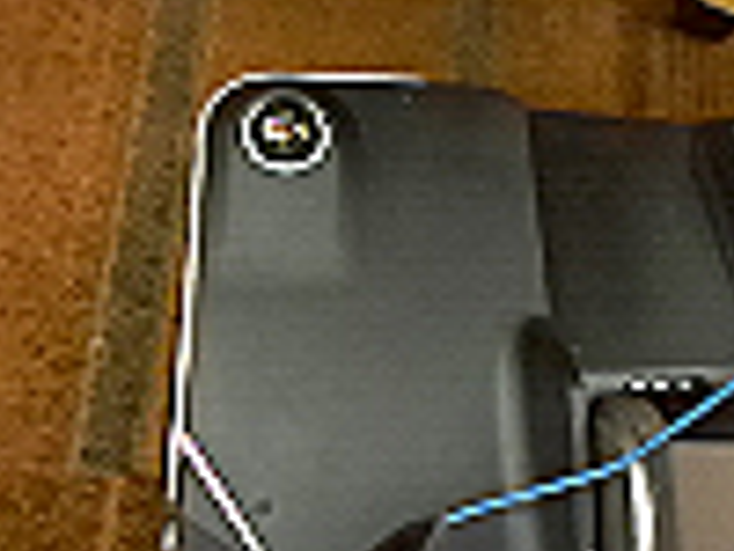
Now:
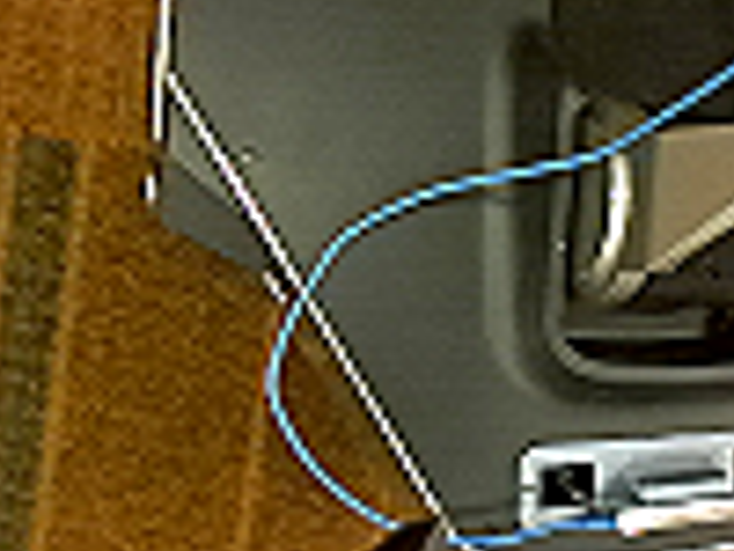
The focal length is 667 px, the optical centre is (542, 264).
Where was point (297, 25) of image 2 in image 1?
[306, 366]
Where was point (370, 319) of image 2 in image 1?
out of view
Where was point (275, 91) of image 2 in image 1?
[286, 435]
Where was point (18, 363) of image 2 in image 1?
out of view
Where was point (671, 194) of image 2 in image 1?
[699, 511]
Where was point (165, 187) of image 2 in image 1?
[178, 547]
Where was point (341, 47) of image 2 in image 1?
[349, 379]
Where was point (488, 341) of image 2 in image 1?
out of view
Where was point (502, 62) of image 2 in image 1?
[508, 364]
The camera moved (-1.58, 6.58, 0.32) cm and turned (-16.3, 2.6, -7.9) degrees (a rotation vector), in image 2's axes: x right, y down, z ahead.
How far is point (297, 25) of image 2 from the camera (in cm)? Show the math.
Match in image 1: (306, 366)
Lens distortion: small
With the camera's turn undone = (306, 366) rotated by (16.3, -2.6, 7.9) degrees = (271, 139)
Parallax in y = 139 - 25 = 114 px
Pixels from centre = 139 - 264 = -125 px
Depth = (focal length × move down - pixels from centre × move ahead) / parallax = (667 × 6.58 - (-125) × 0.32) / 114 = (4388.86 - (-40)) / 114 = 4428.86 / 114 = 38.8 cm
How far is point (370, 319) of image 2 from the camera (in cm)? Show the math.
Match in image 1: out of view, so can't triangulate
Depth ≈ 40.3 cm
